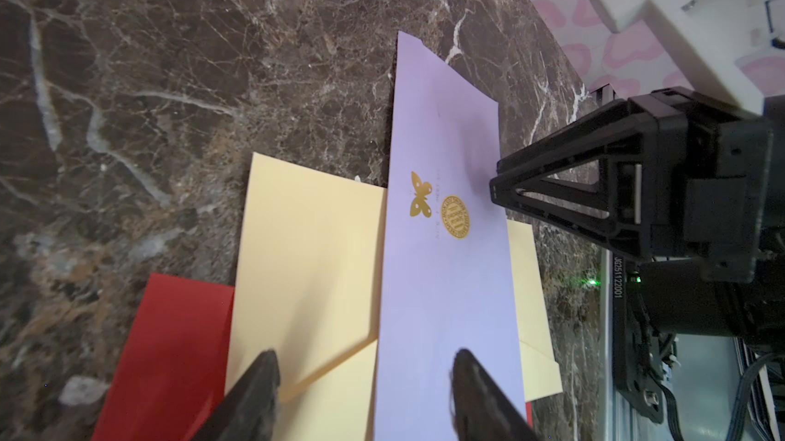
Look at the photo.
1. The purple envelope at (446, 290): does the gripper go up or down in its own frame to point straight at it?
down
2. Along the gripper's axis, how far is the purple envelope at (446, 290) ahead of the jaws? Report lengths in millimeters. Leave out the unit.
70
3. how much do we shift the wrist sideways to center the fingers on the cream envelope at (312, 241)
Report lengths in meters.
left: 0.024
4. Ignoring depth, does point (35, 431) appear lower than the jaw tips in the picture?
Yep.
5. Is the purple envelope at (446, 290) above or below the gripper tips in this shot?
Above.
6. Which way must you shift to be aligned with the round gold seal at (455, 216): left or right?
right
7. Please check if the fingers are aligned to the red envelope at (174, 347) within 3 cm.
Nope.
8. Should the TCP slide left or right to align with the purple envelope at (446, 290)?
right
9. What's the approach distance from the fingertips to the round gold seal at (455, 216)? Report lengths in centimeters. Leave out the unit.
10.7
